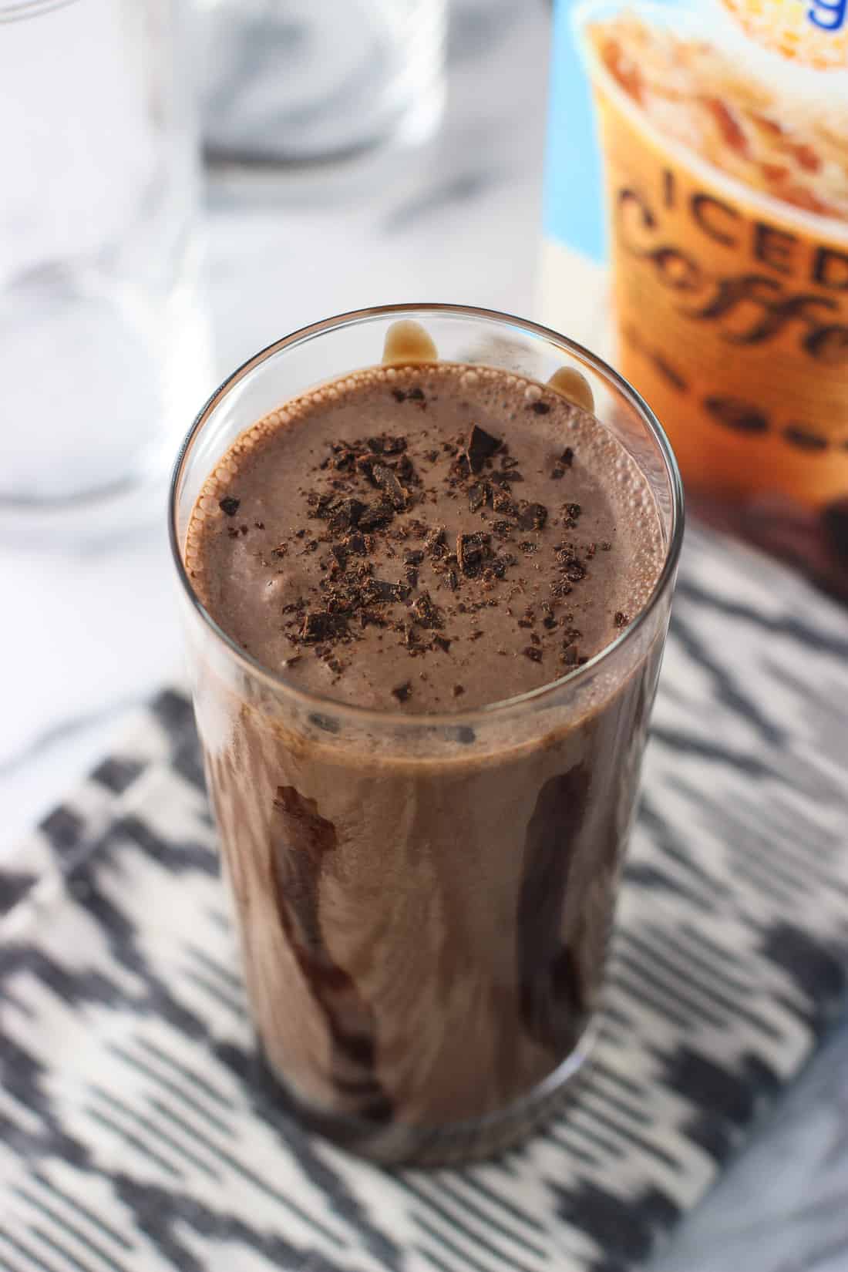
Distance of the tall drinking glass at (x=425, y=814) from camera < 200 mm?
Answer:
no
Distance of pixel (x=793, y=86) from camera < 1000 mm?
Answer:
yes
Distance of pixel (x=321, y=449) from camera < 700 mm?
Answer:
yes
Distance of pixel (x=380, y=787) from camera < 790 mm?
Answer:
yes
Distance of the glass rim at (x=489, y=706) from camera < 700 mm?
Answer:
yes
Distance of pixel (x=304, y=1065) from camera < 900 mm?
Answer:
yes
